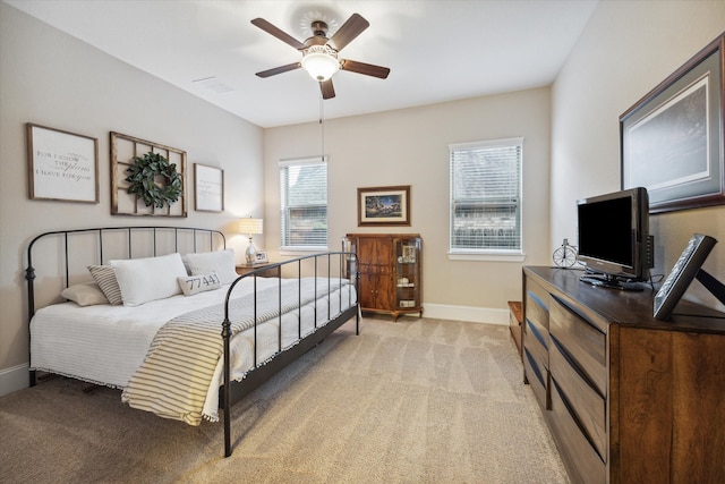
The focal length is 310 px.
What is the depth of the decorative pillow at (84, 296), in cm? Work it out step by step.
Edge pixels: (61, 296), (102, 293)
True span ≈ 32.8 cm
Span in the image = √((102 - 61)² + (296 - 293)²) = 41 px
Depth = focal length · true span / span in the image = 310 · 32.8 / 41 = 248.0 cm
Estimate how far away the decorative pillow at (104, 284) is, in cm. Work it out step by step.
Edge pixels: (99, 265), (120, 305)
True span ≈ 36.3 cm
Span in the image = √((120 - 99)² + (305 - 265)²) = 45 px
Depth = focal length · true span / span in the image = 310 · 36.3 / 45 = 250.1 cm
